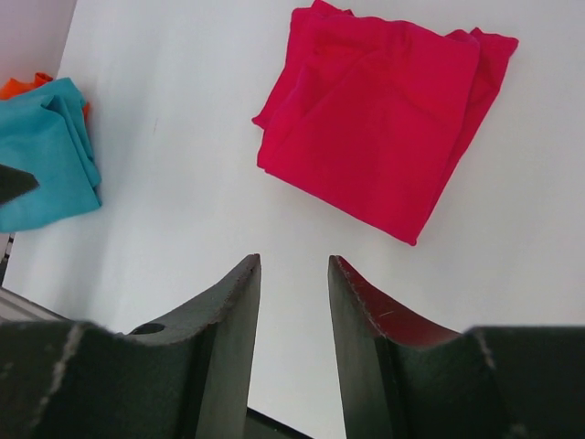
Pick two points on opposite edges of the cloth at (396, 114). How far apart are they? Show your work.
Physical size ≈ 23.8 cm
Opposite edges: (284, 69), (469, 144)
Size in the image = √((469 - 284)² + (144 - 69)²) = 200 px
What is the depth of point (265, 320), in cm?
43.6
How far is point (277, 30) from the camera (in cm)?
47.1
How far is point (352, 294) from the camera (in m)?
0.100
